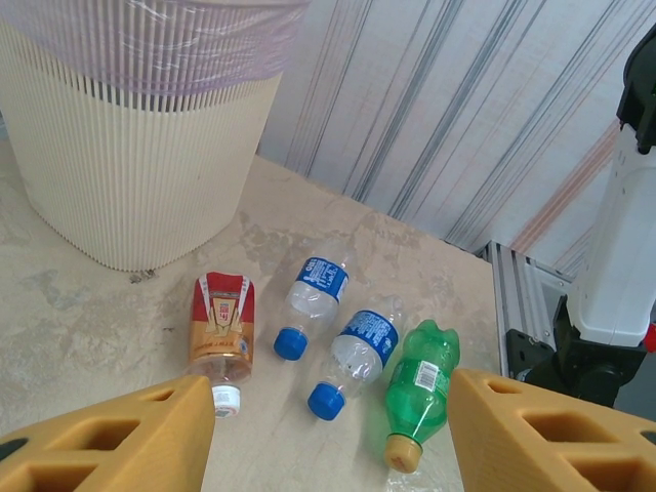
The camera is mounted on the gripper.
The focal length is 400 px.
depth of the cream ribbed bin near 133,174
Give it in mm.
329 mm.
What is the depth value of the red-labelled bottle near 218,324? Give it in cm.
35.1 cm.
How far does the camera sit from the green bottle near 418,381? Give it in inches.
14.8 in.
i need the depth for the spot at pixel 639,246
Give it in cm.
32.4 cm.
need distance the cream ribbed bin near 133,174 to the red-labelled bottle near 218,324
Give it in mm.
145 mm.
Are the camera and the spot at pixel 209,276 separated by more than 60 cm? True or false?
False.
